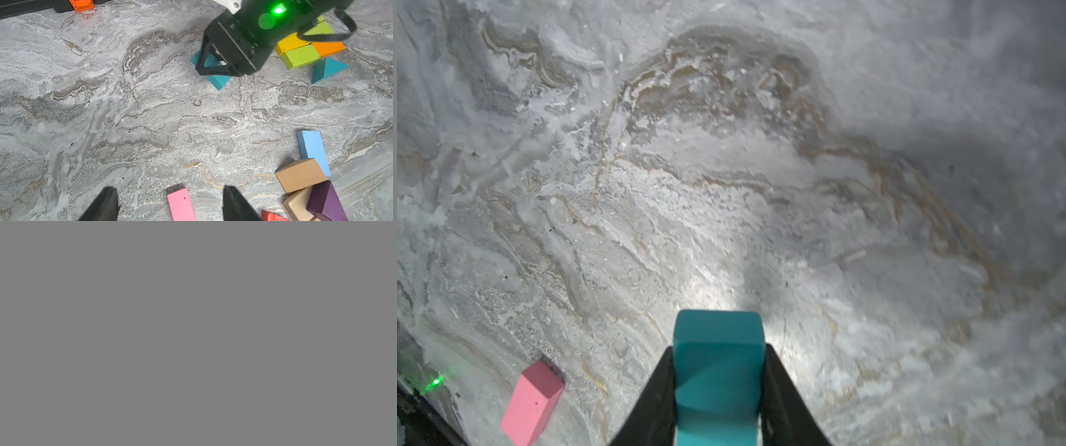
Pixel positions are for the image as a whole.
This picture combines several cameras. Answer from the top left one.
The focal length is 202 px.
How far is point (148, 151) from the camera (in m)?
0.304
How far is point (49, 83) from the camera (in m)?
0.339
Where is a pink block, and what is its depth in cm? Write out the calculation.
Position in the image: (183, 217)
Edges: (172, 219), (194, 213)
Apparent size = sqrt((194 - 172)^2 + (219 - 213)^2) = 23 px
Actual size: about 3.0 cm
Depth = focal length * actual size / apparent size = 202 * 3.0 / 23 = 26.3 cm
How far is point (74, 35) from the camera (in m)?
0.377
